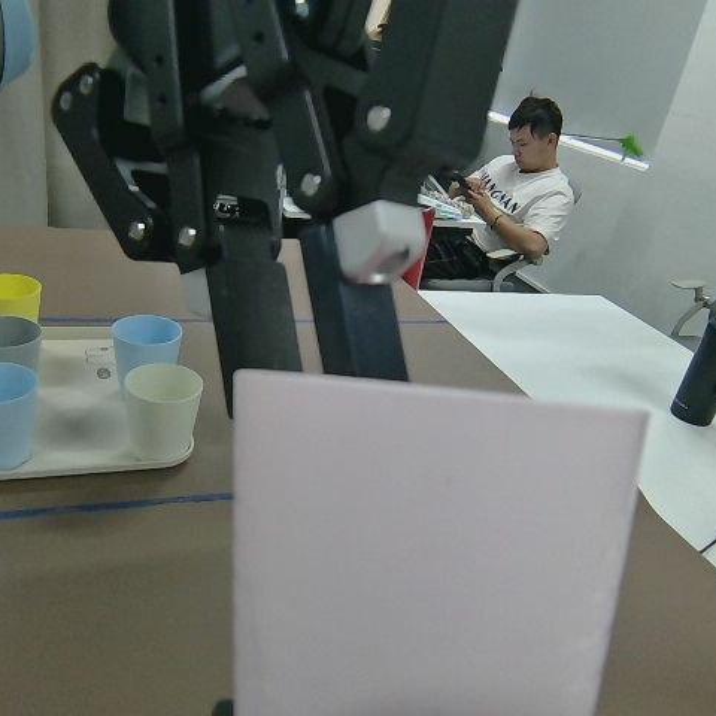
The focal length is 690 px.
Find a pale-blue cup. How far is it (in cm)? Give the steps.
Position in the image: (145, 339)
Edges: (115, 351), (179, 344)
Apparent span = sqrt((179 - 115)^2 + (351 - 344)^2) = 64 px
Actual span: about 6.9 cm
Depth = focal length * actual span / apparent span = 690 * 6.9 / 64 = 74.4 cm
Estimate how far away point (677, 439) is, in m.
1.159
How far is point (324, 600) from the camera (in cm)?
13.3
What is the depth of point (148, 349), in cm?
74.7
